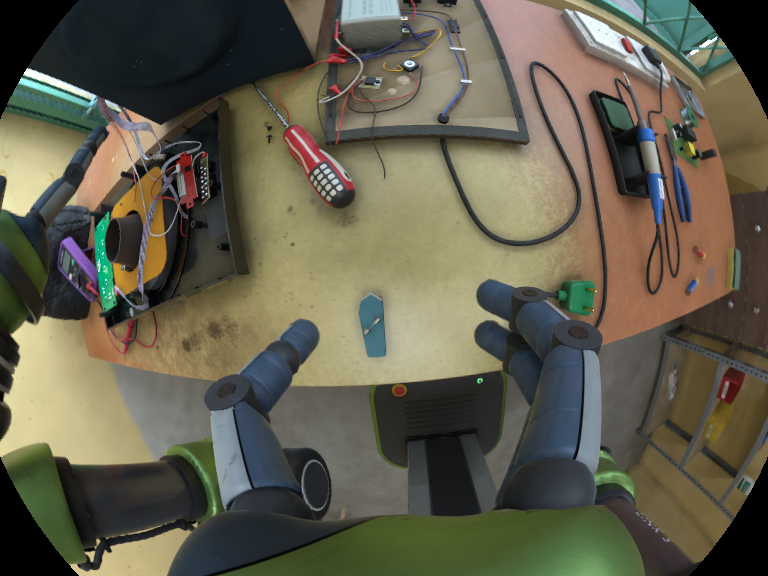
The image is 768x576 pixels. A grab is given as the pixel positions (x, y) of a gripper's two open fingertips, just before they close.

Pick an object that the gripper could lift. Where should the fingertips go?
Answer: [[299, 184], [341, 151]]

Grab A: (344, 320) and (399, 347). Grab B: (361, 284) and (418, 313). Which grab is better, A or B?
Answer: A

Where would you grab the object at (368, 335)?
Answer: [[344, 329], [404, 311]]

